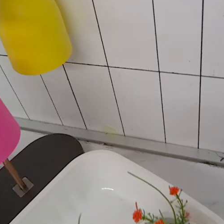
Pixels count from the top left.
The spot at 2,36 — depth in cm? Roughly is fine. Answer: 38
The spot at 131,38 — depth in cm? Roughly is fine. Answer: 40
The spot at 41,23 — depth in cm? Roughly is fine. Answer: 36
The spot at 204,160 — depth in cm? Roughly is fine. Answer: 48
The spot at 31,6 — depth in cm? Roughly is fine. Answer: 36
The spot at 196,221 — depth in cm? Roughly is fine. Answer: 34
Give me the range from the camera to the spot at 218,175. (Unit: cm) Roughly is fine. Answer: 44
